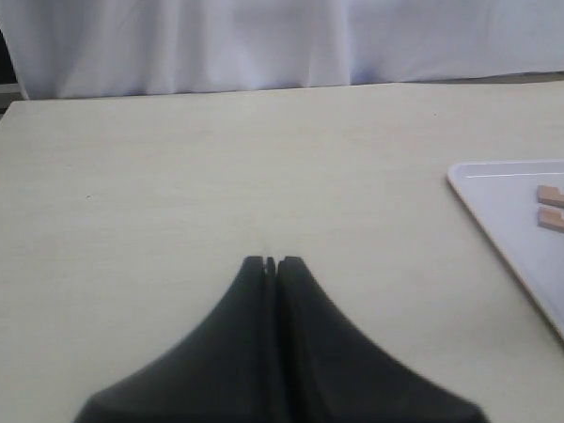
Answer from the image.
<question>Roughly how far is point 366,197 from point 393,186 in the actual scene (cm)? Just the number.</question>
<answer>3.7</answer>
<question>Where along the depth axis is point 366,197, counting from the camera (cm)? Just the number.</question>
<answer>45.3</answer>
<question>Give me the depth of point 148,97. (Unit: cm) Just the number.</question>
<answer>64.9</answer>
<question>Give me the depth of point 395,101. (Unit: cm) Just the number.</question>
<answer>63.6</answer>
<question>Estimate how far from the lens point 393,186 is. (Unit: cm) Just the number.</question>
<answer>46.9</answer>
